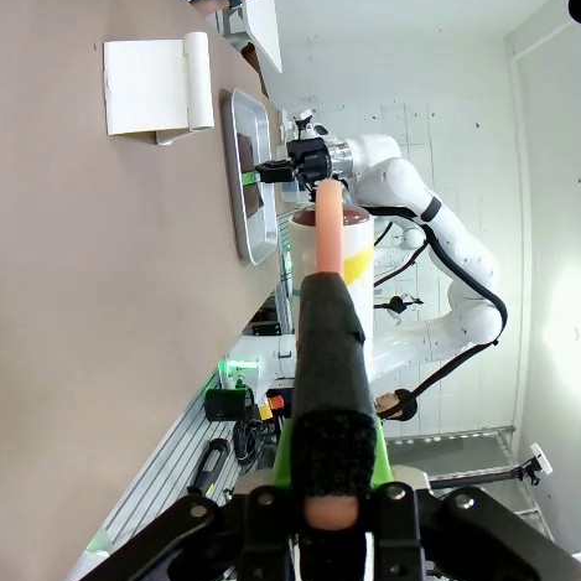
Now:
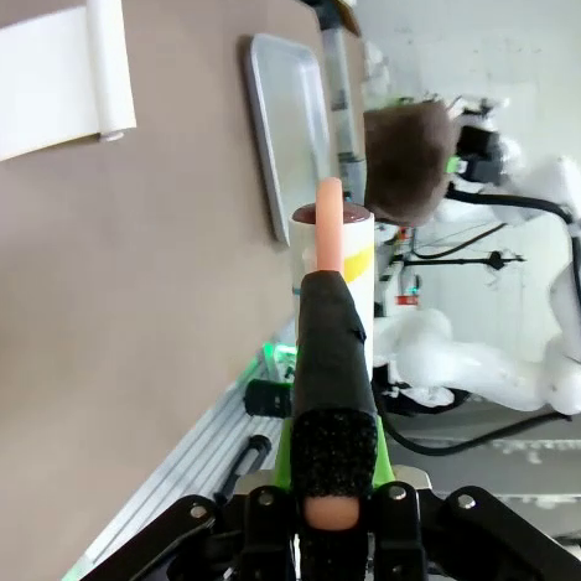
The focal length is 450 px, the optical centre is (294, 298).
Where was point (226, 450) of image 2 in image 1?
[192, 451]
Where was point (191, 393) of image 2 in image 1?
[199, 358]
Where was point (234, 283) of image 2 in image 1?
[220, 279]
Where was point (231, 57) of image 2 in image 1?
[216, 104]
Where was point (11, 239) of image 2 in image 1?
[112, 194]
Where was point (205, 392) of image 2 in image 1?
[207, 360]
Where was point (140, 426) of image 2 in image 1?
[173, 372]
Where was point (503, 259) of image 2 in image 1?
[405, 302]
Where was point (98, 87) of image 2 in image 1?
[193, 96]
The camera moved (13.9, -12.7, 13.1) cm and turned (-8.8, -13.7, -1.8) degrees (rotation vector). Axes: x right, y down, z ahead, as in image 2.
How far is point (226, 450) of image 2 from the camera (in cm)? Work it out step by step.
In image 1: (192, 451)
Lens distortion: too large to triangulate
Depth by eye ≈ 83.8 cm
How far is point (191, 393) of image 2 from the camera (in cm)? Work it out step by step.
In image 1: (199, 358)
Lens distortion: small
Without the rotation = (199, 358) rotated by (8.8, 13.7, 1.8) degrees = (308, 286)
Parallax in x = 308 − 191 = 117 px
Pixels from centre = 308 − 294 = 14 px
Depth = (focal length × move right − pixels from centre × move ahead) / parallax = (450 × 13.9 − 14 × 13.1) / 117 = (6255 − 183.4) / 117 = 6071.6 / 117 = 51.9 cm
